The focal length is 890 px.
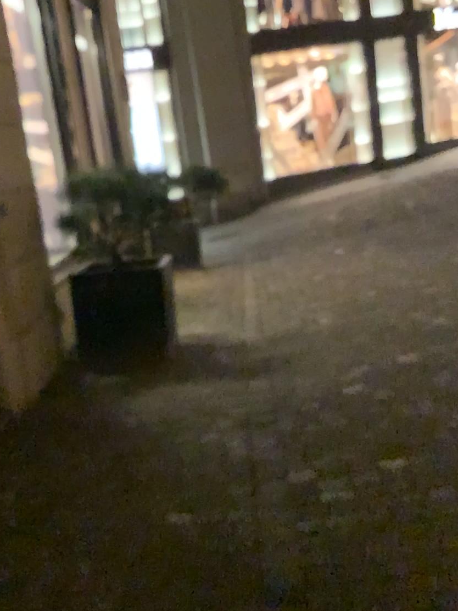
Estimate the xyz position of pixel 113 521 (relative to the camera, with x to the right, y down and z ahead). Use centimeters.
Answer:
(-40, 75, 307)

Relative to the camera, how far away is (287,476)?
10.9 ft

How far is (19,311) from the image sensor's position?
485 cm

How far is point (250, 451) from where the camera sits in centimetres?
363

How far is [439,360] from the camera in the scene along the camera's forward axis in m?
4.44

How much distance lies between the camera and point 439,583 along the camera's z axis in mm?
2432

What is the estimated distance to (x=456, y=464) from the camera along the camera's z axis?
3170 millimetres

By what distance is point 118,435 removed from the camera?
13.2 feet

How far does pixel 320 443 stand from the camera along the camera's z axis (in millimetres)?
3612

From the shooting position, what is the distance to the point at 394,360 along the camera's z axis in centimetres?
459

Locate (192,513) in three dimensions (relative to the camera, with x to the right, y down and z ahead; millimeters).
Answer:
(-127, 722, 3088)
